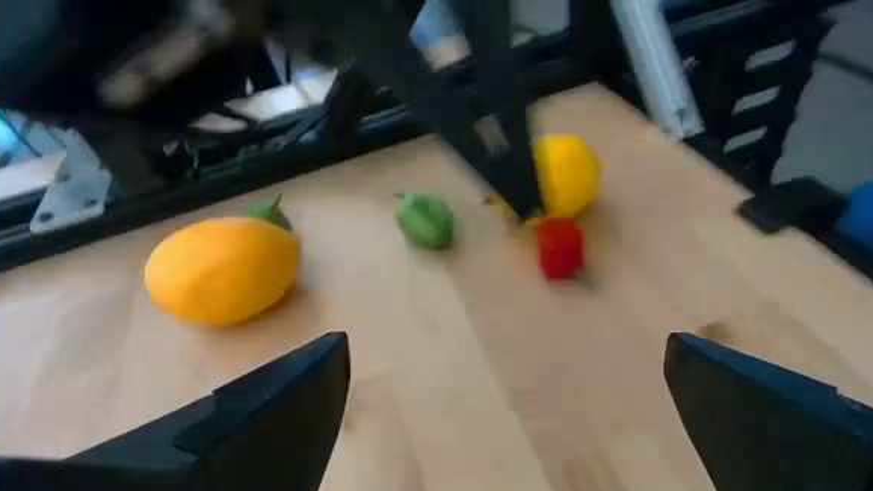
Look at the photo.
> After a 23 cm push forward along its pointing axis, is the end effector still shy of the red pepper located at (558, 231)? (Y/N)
N
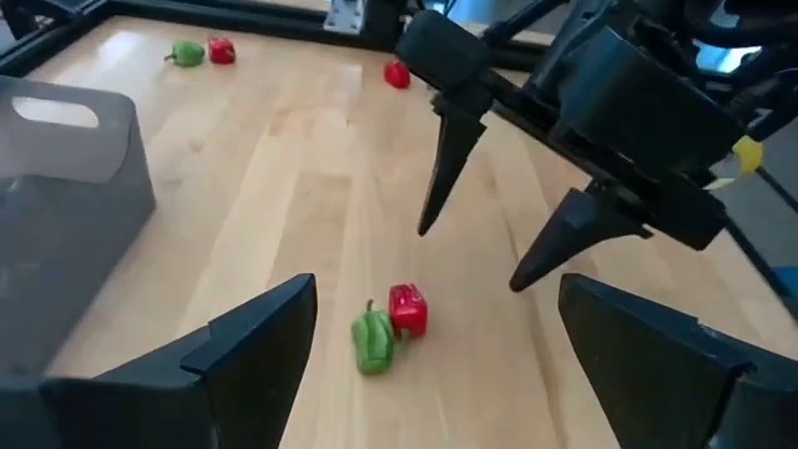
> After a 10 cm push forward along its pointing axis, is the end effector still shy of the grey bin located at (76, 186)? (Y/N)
Y
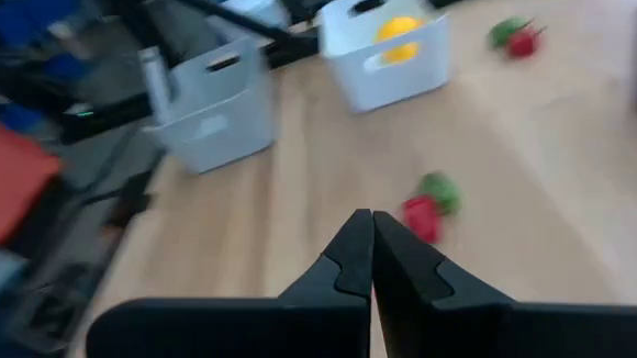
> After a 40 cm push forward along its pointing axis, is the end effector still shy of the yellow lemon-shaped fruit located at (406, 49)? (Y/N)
N
